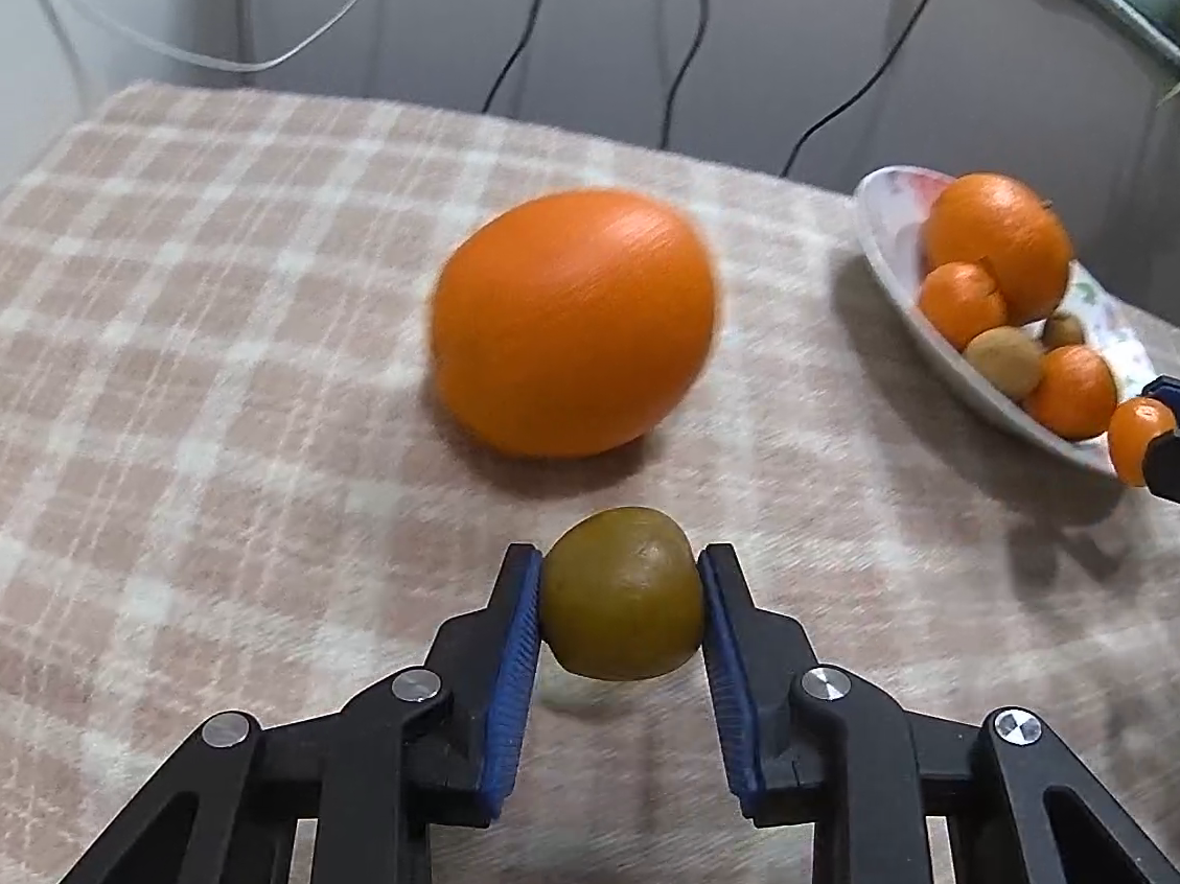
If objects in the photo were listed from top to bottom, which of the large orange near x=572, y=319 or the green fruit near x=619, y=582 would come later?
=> the green fruit
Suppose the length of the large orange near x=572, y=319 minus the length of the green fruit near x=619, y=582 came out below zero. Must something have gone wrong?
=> yes
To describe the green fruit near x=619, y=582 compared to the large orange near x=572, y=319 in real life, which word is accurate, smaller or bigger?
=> smaller
